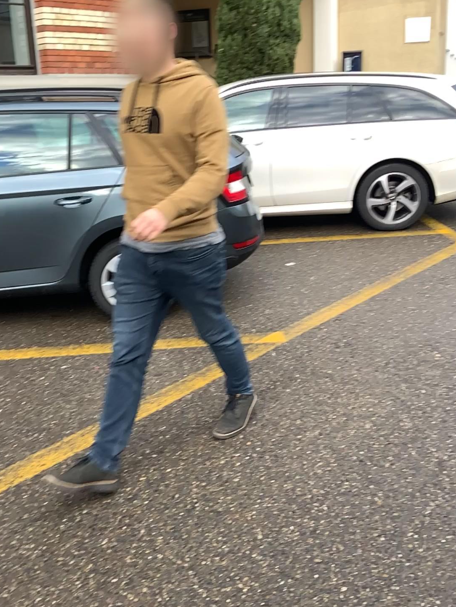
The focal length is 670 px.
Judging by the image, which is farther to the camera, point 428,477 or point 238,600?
point 428,477

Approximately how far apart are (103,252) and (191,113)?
2.03 metres

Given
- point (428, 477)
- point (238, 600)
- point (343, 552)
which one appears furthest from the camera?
point (428, 477)

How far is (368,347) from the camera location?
12.8 ft

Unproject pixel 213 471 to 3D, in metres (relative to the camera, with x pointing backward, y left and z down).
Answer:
(-2.82, 0.06, 0.69)

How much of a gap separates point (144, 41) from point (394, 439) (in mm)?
1949

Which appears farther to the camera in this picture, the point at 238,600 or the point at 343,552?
the point at 343,552

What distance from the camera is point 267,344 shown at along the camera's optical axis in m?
4.01

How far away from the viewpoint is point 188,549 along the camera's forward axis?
7.81 feet

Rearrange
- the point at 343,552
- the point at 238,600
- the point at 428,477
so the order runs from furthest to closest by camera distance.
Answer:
the point at 428,477, the point at 343,552, the point at 238,600

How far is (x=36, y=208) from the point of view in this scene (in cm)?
412

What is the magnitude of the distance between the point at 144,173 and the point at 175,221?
0.24m

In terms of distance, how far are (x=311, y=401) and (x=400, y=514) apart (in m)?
0.92

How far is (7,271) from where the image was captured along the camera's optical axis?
4243mm

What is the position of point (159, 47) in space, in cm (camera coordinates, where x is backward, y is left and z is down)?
(-237, 25, -92)

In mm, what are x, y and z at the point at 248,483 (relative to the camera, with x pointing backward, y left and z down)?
(-2728, -82, 714)

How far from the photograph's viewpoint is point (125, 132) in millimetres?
2520

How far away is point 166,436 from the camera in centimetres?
307

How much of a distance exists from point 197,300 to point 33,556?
108cm

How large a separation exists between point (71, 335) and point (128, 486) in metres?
1.74

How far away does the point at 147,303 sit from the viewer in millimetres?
2669

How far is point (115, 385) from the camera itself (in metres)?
2.67
